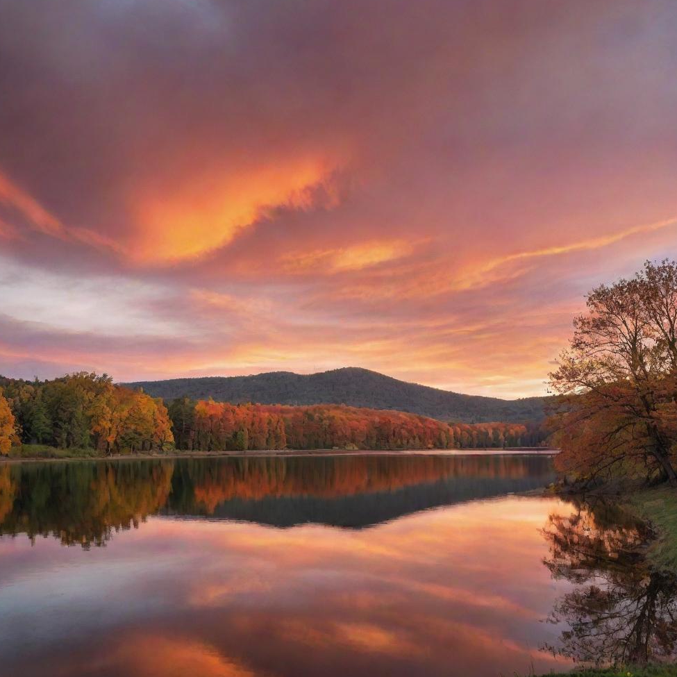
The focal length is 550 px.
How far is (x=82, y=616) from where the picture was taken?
18726mm

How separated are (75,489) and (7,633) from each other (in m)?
44.8

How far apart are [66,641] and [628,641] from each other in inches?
657

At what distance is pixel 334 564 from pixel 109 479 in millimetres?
52725

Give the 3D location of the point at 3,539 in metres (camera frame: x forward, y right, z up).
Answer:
(31.57, -19.08, -11.48)

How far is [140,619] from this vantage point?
738 inches

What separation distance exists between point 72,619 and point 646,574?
22.8m

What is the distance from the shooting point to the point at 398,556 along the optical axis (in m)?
29.0

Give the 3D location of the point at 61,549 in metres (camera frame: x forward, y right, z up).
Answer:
(29.60, -14.80, -11.28)

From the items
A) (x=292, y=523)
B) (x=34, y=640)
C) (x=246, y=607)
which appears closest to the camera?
(x=34, y=640)

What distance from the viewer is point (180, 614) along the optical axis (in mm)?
19336

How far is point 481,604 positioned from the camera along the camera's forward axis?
20558 mm

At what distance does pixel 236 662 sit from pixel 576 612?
39.4 ft

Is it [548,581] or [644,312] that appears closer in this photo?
[548,581]

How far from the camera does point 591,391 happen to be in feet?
134

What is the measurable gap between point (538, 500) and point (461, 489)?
13196 mm

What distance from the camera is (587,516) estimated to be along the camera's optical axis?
4302 centimetres

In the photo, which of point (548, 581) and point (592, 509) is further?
point (592, 509)

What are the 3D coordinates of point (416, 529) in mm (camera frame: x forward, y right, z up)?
(37704, 5269, -12966)

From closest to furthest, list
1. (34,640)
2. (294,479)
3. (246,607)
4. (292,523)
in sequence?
(34,640) < (246,607) < (292,523) < (294,479)

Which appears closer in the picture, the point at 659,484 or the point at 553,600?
the point at 553,600

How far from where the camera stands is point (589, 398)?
134ft

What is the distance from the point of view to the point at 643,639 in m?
16.5
